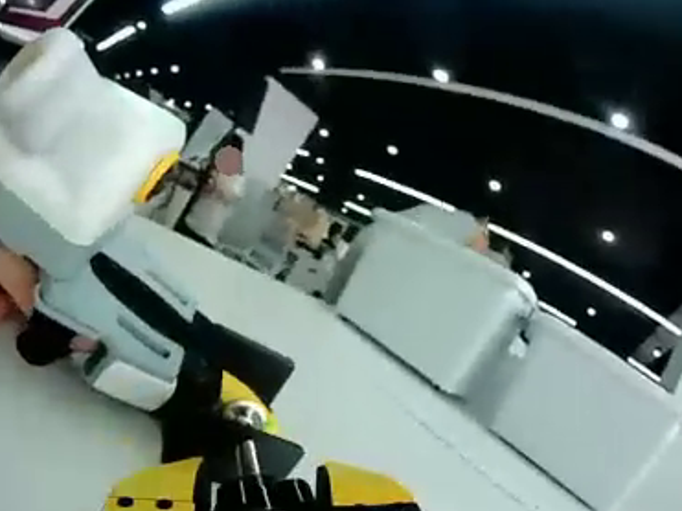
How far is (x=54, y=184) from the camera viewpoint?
9.7 centimetres

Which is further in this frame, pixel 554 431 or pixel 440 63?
pixel 440 63

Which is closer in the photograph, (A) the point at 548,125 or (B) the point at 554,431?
(B) the point at 554,431

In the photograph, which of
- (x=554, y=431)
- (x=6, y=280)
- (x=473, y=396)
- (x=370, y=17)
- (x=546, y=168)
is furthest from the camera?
(x=546, y=168)

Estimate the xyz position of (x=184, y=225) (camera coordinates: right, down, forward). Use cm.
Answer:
(-81.4, -16.7, 192.3)

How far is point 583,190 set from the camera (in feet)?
11.542

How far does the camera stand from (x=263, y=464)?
0.443 feet

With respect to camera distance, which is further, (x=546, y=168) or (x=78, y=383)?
(x=546, y=168)

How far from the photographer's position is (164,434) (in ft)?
0.470

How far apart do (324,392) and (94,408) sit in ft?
0.814

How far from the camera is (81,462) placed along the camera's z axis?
0.323ft

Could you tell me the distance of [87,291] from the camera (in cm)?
12.4

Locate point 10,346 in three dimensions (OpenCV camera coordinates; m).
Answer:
(-0.142, 0.039, 0.120)

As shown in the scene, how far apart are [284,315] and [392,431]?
0.877 feet

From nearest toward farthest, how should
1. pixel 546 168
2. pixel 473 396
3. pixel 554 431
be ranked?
pixel 554 431
pixel 473 396
pixel 546 168

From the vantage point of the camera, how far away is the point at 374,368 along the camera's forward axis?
600 millimetres

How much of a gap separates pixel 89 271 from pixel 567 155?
13.403ft

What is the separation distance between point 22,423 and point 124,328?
56 millimetres

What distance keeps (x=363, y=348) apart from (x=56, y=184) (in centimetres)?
67.0

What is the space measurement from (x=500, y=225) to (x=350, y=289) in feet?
14.741

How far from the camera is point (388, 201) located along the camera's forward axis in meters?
4.996

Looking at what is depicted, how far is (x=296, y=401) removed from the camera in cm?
29.0

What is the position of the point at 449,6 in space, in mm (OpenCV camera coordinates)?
(930, -1914, 2495)
